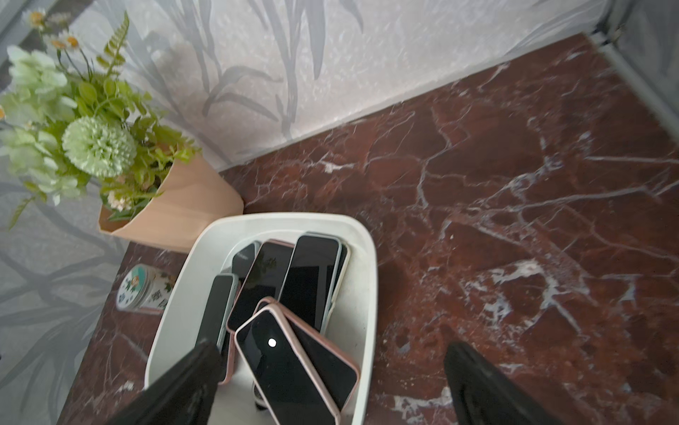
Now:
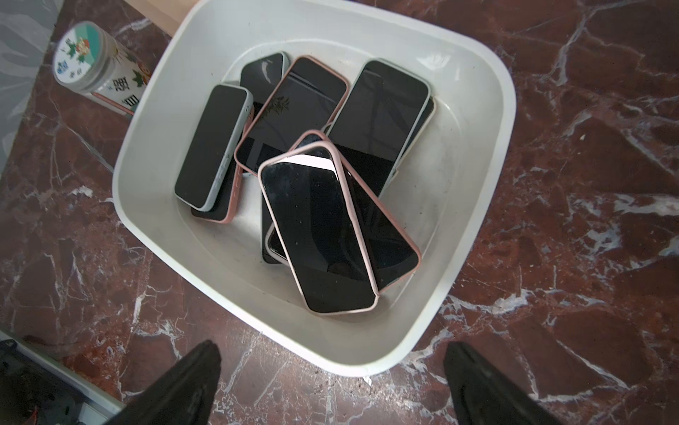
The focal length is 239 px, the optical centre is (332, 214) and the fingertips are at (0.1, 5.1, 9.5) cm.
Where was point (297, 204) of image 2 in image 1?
[264, 356]
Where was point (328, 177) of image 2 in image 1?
[277, 330]
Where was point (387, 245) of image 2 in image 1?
[337, 368]
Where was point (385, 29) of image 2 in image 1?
[300, 220]
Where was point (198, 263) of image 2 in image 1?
out of view
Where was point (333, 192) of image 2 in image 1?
[283, 340]
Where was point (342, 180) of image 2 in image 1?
[286, 328]
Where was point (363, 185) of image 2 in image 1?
[303, 326]
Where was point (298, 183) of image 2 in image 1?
[260, 340]
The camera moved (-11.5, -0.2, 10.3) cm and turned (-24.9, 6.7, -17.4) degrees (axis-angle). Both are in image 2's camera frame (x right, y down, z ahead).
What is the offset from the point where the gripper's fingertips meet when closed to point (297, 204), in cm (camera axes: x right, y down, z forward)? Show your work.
Same point in image 1: (264, 356)
Lens distortion: small
With the camera's turn undone = (264, 356) rotated by (24.9, -6.7, 17.4) degrees = (221, 215)
Parallax in x = 221 - 297 = -76 px
Pixels from centre = 221 - 332 = -111 px
Depth = (focal length * move right - pixels from centre * move ahead) / parallax = (239 * (-11.5) - (-111) * 10.3) / (-76) = (-2748.5 - (-1143.3)) / (-76) = -1605.2 / (-76) = 21.1 cm
Right of the camera = (x - centre x) * depth / focal length = (297 - 332) * 21.1 / 239 = -3.1 cm
Down from the camera = (y - centre y) * depth / focal length = (204 - 214) * 21.1 / 239 = -0.9 cm
From the fingertips = (right, down, depth) - fingertips = (-3.1, -0.9, 21.1) - (0.1, 5.1, 9.5) = (-3.2, -6.0, 11.6) cm
If I closed now, would that point be between the fingertips? no
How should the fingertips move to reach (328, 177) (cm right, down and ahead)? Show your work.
Same point in image 1: (277, 330)
Lens distortion: small
With the camera's turn undone = (277, 330) rotated by (24.9, -6.7, 17.4) degrees = (237, 197)
Parallax in x = 237 - 328 = -91 px
Pixels from centre = 237 - 332 = -95 px
Depth = (focal length * move right - pixels from centre * move ahead) / parallax = (239 * (-11.5) - (-95) * 10.3) / (-91) = (-2748.5 - (-978.5)) / (-91) = -1770 / (-91) = 19.5 cm
Right of the camera ~ -0.3 cm
Down from the camera ~ -2.7 cm
From the fingertips = (right, down, depth) - fingertips = (-0.3, -2.7, 19.5) - (0.1, 5.1, 9.5) = (-0.4, -7.8, 10.0) cm
If I closed now, would that point be between the fingertips? no
